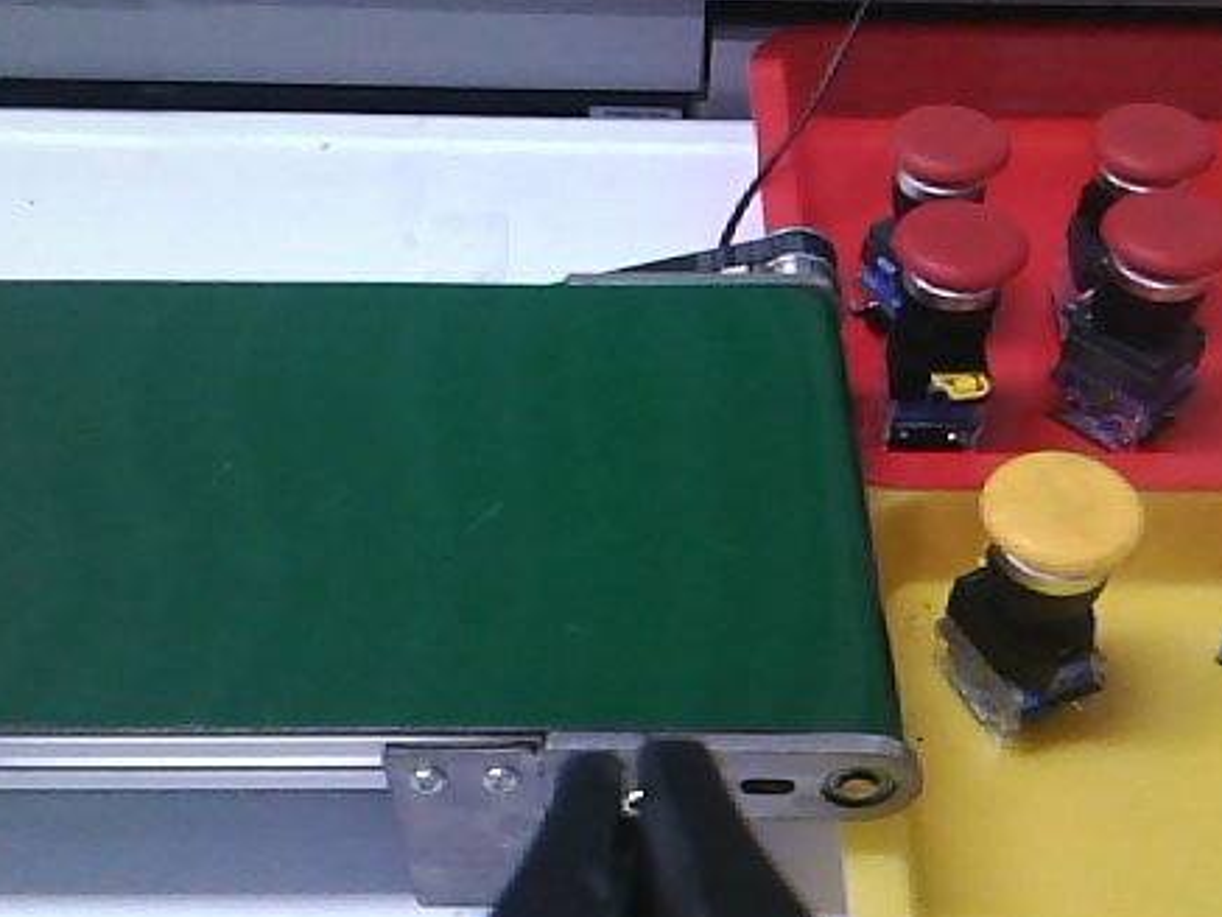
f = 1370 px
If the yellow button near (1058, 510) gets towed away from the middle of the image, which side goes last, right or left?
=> left
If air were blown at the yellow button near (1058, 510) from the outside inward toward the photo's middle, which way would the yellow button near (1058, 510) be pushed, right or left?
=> left
